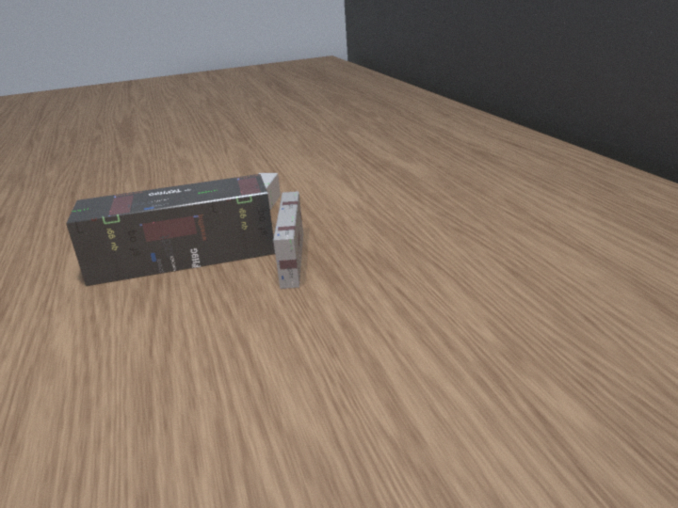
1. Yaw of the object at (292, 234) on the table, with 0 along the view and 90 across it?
1°
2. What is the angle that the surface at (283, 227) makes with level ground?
0°
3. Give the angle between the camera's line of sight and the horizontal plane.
27°
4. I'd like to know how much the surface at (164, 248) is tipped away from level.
90°
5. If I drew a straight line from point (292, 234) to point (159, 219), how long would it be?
13 cm
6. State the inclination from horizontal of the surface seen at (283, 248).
90°
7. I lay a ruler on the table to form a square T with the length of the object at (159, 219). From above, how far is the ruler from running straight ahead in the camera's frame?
14°
